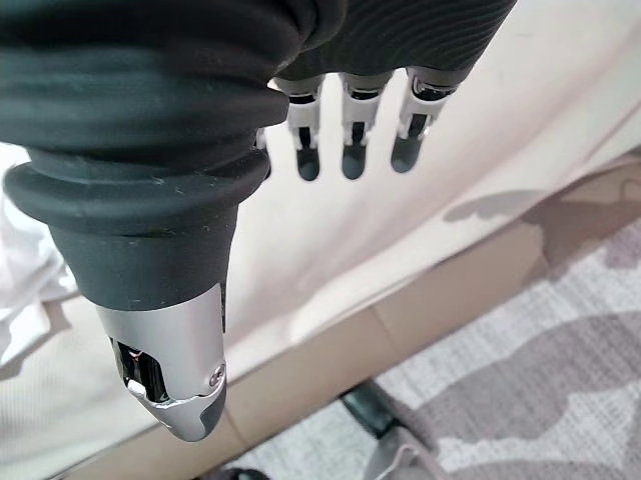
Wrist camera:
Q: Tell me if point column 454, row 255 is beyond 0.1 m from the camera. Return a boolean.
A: true
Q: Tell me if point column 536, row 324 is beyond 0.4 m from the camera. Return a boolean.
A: true
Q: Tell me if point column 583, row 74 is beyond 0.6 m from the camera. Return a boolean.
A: false
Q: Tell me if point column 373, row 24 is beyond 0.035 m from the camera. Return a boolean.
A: true
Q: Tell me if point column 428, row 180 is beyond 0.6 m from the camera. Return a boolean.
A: false
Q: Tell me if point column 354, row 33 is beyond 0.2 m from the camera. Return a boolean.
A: false
